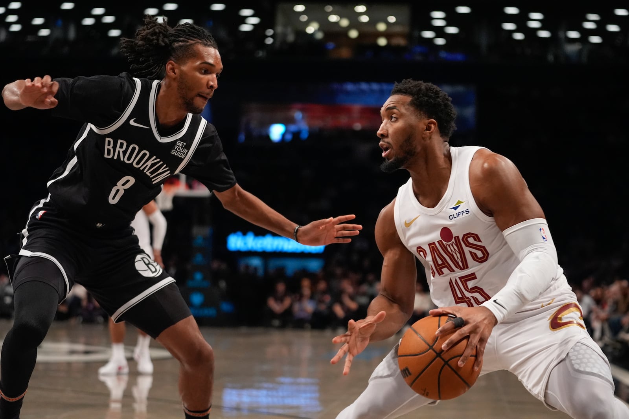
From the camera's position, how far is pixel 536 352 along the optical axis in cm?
295

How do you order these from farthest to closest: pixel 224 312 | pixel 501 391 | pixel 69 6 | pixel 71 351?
pixel 69 6, pixel 224 312, pixel 71 351, pixel 501 391

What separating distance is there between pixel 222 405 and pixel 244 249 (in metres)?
14.5

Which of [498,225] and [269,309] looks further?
[269,309]

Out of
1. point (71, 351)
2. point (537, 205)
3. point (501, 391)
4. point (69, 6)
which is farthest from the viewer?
point (69, 6)

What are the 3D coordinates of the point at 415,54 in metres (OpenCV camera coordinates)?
(2.88, -4.42, 18.98)

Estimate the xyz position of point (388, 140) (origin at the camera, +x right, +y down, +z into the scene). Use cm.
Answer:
(36, -33, 321)

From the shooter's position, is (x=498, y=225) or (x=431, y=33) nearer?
(x=498, y=225)

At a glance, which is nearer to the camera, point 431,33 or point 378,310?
point 378,310

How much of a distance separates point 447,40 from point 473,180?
17.6 metres

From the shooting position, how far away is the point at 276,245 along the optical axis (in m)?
19.6

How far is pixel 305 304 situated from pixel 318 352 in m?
4.45

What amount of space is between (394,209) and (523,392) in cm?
418

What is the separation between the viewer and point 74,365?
24.3 feet

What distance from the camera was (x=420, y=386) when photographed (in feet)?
9.14

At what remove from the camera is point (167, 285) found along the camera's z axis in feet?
11.5

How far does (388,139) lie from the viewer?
3211mm

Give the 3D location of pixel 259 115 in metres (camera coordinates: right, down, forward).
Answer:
(-1.73, -2.95, 20.89)

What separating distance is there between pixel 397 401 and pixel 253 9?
60.7 feet

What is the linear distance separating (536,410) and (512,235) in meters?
3.36

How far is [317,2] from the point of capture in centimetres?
1958

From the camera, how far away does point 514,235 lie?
9.51ft

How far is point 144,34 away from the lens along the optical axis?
139 inches
